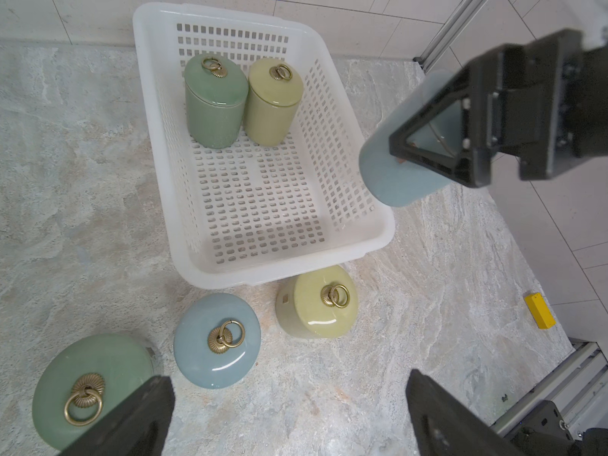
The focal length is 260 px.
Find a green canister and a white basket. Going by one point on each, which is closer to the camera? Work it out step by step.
Green canister: pixel (216, 84), depth ≈ 31.6 cm
White basket: pixel (269, 212), depth ≈ 38.3 cm
Compare the depths: 31.6 < 38.3
Answer: green canister
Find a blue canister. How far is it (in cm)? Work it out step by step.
Pixel: (216, 345)
Edge pixels: (174, 341), (260, 341)
Span in the image = 260 - 174 = 86 px
Real span ≈ 7.6 cm
Depth = focal length × real span / span in the image = 260 × 7.6 / 86 = 23.0 cm
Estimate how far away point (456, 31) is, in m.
0.614
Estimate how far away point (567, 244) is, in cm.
51.9
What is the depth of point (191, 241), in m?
0.278
